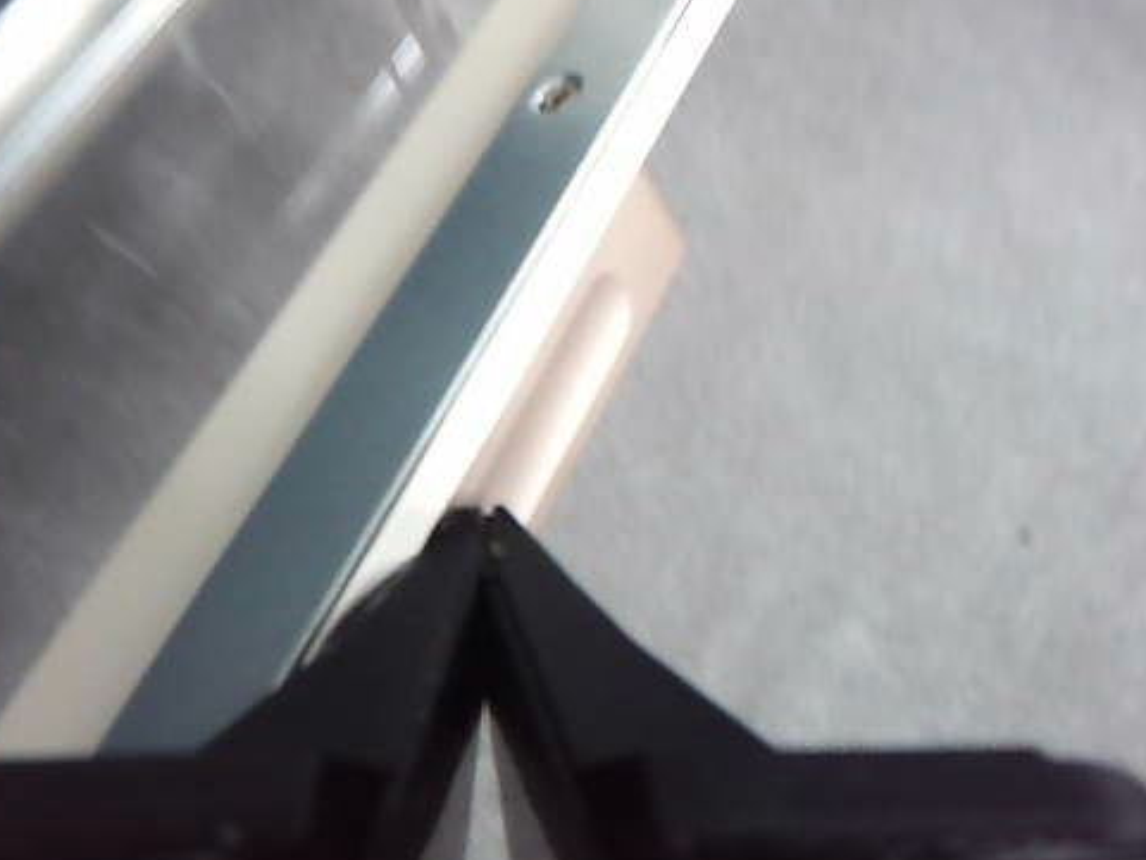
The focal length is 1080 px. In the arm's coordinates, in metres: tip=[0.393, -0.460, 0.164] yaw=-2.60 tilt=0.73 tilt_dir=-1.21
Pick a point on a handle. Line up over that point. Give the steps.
Handle: pixel (582, 387)
Where the gripper would land: (390, 665)
Error right in the image ≈ 0.017 m
Error up in the image ≈ 0.030 m
Image right, in the arm's axes = (cos(yaw), sin(yaw)) = (cos(-2.60), sin(-2.60)) = (-0.857, -0.516)
Image up, in the arm's axes = (-sin(yaw), cos(yaw)) = (0.516, -0.857)
Move = error right × image right + error up × image up = 0.017 × (-0.857, -0.516) + 0.030 × (0.516, -0.857) = (0.001, -0.034) m
Target = tip + move = (0.393, -0.460) + (0.001, -0.034) = (0.394, -0.494) m
Distance to move = √(0.001² + (-0.034)²) = 0.034 m
Lined up already (within 0.02 m)? 0.034 ≥ 0.02, so no
